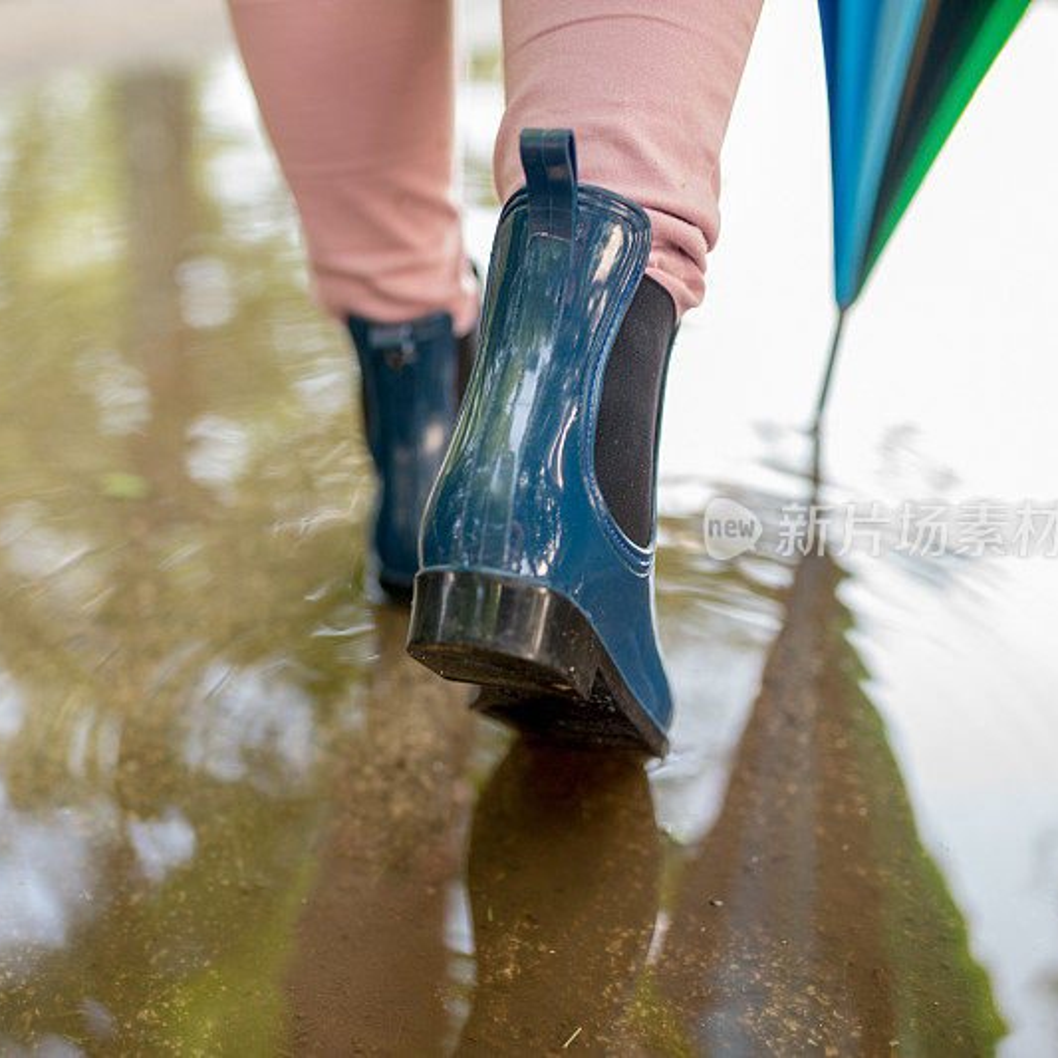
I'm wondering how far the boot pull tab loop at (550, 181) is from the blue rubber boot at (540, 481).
9.2 centimetres.

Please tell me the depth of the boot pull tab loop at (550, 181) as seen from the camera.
61.3 centimetres.

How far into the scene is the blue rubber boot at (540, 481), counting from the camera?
62.9 centimetres.

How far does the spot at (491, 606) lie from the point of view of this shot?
62.4 centimetres.

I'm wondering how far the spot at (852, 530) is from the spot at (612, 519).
31.1 centimetres.

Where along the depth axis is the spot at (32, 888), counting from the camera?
73.0 centimetres.

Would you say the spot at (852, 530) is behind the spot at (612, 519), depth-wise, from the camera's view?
Yes.

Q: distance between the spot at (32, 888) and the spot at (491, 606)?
21.9 centimetres.

